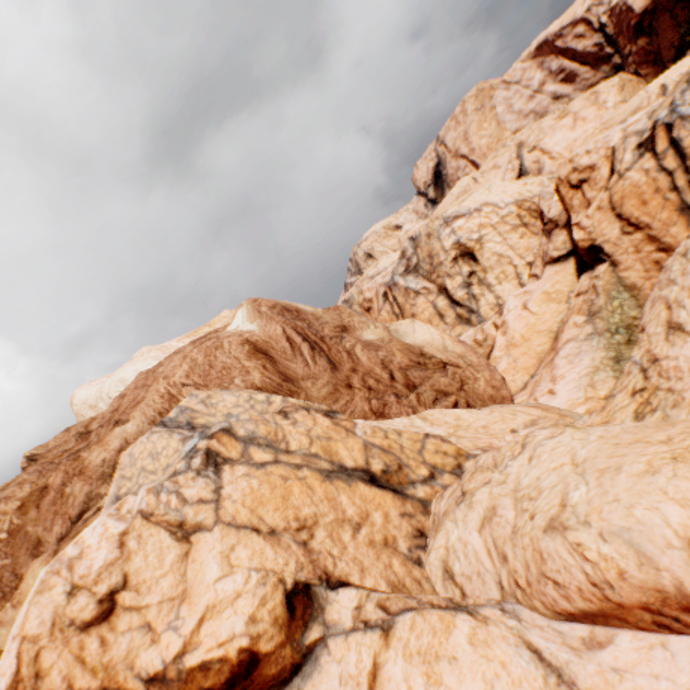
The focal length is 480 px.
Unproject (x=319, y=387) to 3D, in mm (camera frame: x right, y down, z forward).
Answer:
(-949, 1546, 16973)

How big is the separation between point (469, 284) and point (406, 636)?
37365 millimetres

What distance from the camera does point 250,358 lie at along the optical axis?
16299 mm

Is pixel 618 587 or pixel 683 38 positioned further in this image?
pixel 683 38

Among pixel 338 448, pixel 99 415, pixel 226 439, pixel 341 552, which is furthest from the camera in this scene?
pixel 99 415

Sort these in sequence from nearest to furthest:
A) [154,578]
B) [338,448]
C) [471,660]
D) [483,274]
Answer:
[471,660] → [154,578] → [338,448] → [483,274]

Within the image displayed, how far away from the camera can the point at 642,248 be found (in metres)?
23.3

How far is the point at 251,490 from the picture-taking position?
925 centimetres

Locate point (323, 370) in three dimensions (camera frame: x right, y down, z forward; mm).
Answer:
(-814, 990, 17532)

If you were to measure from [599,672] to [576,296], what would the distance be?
23.2 meters

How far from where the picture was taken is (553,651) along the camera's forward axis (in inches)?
245

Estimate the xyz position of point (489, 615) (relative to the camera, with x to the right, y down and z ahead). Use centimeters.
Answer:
(212, 402, 700)

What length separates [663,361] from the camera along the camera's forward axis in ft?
27.6

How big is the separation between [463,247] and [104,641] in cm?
4011

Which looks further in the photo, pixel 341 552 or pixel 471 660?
pixel 341 552

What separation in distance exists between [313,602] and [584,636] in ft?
12.9

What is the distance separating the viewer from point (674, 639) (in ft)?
19.2

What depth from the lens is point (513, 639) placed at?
644 centimetres

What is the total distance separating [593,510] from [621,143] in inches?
927

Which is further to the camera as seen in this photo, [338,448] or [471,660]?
[338,448]

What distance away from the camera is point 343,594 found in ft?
25.4

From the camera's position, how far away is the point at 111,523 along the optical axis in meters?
8.77

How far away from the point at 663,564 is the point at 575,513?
1.18 m
